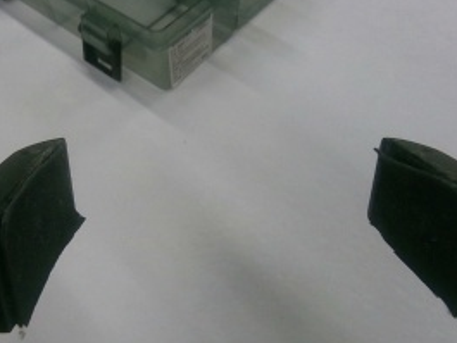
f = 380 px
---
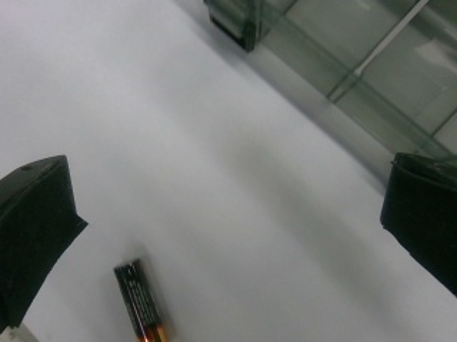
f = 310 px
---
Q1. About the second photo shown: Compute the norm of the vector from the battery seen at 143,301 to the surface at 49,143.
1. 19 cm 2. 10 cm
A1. 2

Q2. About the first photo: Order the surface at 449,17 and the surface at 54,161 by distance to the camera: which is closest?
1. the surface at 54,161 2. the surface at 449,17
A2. 1

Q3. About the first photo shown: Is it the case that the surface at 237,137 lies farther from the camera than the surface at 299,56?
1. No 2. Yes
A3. 1

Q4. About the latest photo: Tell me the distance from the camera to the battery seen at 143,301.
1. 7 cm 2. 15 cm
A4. 2

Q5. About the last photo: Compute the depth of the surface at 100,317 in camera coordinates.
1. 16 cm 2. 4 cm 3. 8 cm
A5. 1

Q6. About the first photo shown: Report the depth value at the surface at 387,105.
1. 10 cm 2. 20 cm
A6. 2

